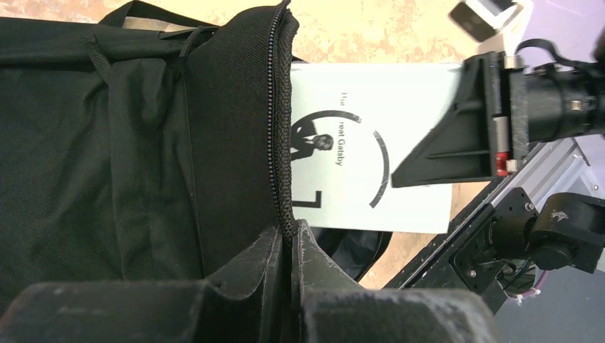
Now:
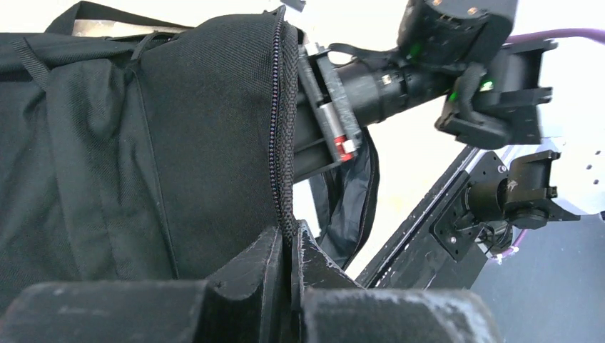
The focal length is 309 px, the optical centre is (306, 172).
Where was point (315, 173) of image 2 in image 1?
moved
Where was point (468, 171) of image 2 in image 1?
[494, 204]
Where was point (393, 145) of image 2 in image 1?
hidden
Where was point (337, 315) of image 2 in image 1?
on the gripper
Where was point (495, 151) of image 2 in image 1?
[524, 188]
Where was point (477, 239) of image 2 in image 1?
[497, 276]
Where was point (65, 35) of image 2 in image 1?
[117, 28]
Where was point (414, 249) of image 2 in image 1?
[432, 278]
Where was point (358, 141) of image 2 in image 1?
moved
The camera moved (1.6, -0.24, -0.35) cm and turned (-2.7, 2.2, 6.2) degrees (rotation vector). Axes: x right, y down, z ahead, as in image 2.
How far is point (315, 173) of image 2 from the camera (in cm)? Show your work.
Same point in image 1: it moved, so can't triangulate
Depth: about 25.6 cm
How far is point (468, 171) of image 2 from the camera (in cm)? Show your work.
Same point in image 1: (494, 204)
Lens distortion: small
Corrected for the turn = (494, 204) rotated by (2.7, -2.2, -6.2) degrees = (479, 169)
Disparity in x = 479 - 468 = 11 px
Pixels from centre = 479 - 306 = 173 px
Depth = (focal length * move right - pixels from centre * move ahead) / disparity = (309 * 1.6 - 173 * (-0.35)) / 11 = (494.4 - (-60.55)) / 11 = 554.95 / 11 = 50.5 cm
